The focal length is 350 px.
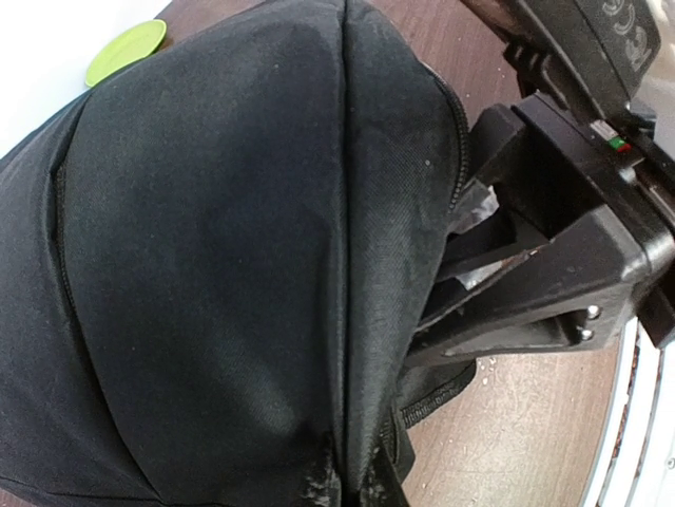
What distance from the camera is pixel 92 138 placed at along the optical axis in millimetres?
96

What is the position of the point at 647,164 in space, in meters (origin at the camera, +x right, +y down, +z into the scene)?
(0.083, -0.027, 0.071)

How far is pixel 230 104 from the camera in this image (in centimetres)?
9.4

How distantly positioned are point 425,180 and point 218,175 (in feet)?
0.183

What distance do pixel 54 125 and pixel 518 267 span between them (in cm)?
17.2

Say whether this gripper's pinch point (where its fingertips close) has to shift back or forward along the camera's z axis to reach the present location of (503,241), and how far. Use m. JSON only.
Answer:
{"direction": "forward", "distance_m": 0.042}

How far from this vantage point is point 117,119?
9.6cm

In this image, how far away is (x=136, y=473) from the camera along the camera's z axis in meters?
0.105

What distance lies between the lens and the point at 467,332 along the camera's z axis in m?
0.098

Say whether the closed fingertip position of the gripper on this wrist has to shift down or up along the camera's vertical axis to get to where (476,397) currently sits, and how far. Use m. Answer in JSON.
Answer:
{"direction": "down", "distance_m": 0.038}

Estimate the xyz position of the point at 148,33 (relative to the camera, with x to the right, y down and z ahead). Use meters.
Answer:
(-0.308, -0.359, 0.413)

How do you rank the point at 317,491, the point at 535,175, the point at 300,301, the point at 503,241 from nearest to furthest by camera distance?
the point at 317,491 → the point at 300,301 → the point at 535,175 → the point at 503,241

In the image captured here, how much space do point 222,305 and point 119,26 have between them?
2.056 feet

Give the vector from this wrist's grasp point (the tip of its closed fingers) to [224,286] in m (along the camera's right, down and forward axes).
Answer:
(-0.035, -0.047, 0.000)

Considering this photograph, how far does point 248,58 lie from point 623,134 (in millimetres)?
115

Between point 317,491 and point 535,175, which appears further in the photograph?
point 535,175

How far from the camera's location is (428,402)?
0.162 meters

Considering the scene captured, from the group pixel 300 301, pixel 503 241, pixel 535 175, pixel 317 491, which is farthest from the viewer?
pixel 503 241

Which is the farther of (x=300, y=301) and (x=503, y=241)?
(x=503, y=241)

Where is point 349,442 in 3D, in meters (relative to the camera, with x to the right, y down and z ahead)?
(0.001, 0.037, 0.069)

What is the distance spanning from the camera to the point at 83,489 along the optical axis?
10.9 centimetres

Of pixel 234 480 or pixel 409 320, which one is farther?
pixel 234 480

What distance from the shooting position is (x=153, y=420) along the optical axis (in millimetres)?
97

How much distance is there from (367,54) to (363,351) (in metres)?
0.081

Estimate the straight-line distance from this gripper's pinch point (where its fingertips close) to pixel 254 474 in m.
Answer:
0.035

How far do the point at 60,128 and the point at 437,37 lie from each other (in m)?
0.379

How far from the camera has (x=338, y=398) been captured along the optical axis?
0.242ft
